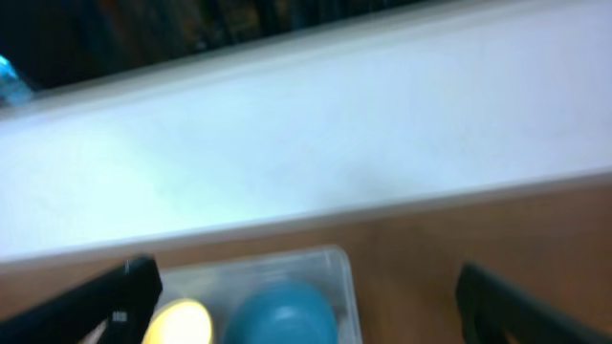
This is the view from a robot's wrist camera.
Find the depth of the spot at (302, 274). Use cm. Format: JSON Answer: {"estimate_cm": 49.1}
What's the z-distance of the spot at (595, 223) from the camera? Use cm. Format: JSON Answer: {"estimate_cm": 56.5}
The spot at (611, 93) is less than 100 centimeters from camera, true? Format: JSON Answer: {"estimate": true}
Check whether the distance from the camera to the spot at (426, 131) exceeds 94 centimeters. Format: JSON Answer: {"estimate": false}
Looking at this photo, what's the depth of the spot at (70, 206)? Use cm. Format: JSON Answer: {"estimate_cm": 69.1}
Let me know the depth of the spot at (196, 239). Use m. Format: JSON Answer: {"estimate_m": 0.757}
